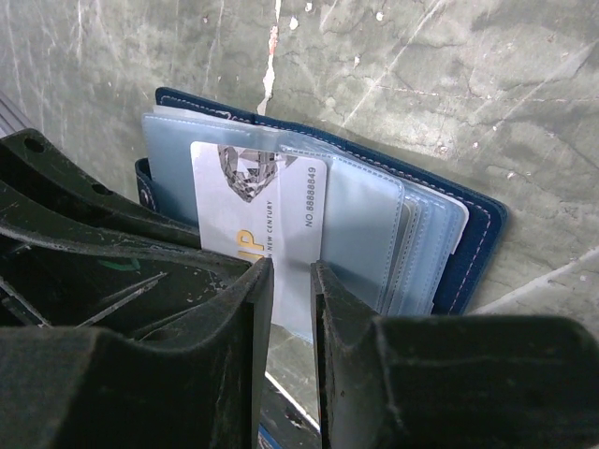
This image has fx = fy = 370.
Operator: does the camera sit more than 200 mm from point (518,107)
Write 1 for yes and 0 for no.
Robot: 0
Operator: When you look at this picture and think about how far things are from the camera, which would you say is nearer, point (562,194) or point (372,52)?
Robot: point (562,194)
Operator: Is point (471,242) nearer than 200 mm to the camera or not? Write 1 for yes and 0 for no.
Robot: 1
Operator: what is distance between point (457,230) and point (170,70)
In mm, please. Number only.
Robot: 168
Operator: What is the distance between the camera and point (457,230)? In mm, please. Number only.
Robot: 105
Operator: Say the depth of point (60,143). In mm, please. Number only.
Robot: 368
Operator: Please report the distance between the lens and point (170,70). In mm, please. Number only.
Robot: 195
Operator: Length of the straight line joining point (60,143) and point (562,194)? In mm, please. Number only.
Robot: 424
